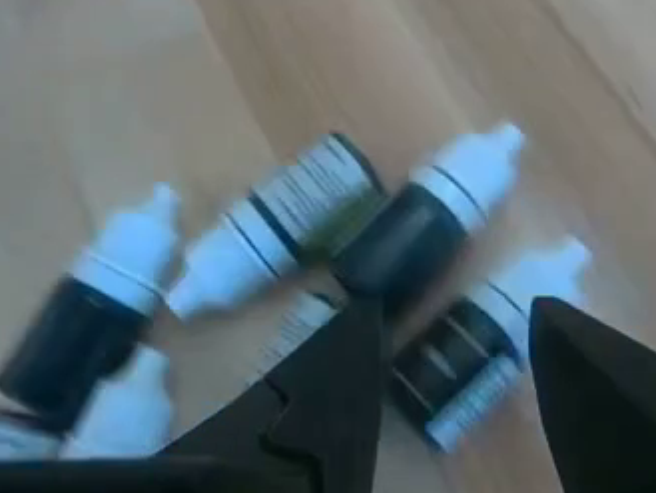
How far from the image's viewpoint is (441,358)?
11.5 cm

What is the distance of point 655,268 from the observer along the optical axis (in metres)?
0.132

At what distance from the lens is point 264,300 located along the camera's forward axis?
141 millimetres

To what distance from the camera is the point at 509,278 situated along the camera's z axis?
0.397ft

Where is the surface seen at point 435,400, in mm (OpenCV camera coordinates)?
(19, 27, 114)

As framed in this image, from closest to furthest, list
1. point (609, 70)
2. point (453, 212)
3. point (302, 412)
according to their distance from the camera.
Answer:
point (302, 412)
point (453, 212)
point (609, 70)

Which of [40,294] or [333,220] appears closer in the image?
[333,220]

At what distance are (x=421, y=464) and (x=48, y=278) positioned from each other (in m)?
0.090

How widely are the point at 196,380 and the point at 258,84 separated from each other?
2.77 inches

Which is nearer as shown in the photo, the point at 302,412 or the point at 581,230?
the point at 302,412

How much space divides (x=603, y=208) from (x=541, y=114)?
0.026 m

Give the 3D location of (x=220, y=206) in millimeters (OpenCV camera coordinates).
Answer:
(-24, -9, 150)

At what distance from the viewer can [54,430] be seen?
12.6cm

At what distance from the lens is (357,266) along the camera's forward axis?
12.3 centimetres

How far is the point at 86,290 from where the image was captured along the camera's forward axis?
130mm

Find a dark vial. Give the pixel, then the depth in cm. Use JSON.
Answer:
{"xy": [451, 370], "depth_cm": 11.5}

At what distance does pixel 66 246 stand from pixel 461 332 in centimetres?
9.1

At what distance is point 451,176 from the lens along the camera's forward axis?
0.127m
